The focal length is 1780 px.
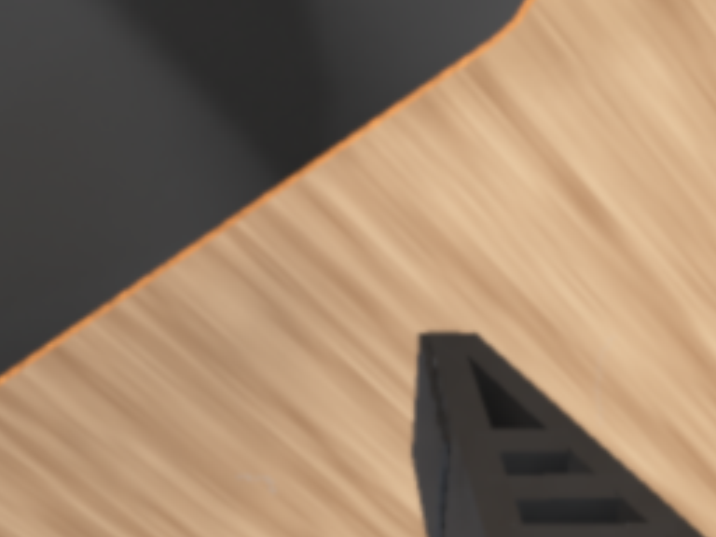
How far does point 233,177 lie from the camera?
18.5 cm

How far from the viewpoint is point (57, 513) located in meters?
0.215

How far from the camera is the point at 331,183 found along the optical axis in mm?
199

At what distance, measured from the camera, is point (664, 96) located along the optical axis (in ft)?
0.676

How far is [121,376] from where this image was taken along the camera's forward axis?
206mm

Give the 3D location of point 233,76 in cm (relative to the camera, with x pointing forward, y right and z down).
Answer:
(17.8, -1.2, -1.9)

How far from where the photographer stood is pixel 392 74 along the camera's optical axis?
18.4cm

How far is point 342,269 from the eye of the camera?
0.679ft

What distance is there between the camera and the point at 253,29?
0.176 metres

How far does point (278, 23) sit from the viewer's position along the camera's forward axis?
0.176 m
